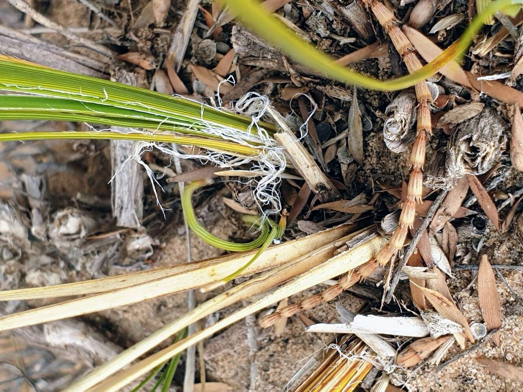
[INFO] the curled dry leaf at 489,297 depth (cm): 11.1
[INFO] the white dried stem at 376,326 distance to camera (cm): 11.5
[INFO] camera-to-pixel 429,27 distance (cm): 9.9
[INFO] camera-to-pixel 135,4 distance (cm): 14.0
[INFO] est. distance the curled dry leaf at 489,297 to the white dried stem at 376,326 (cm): 2.4
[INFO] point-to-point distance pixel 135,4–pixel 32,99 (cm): 6.1
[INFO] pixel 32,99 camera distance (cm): 9.0
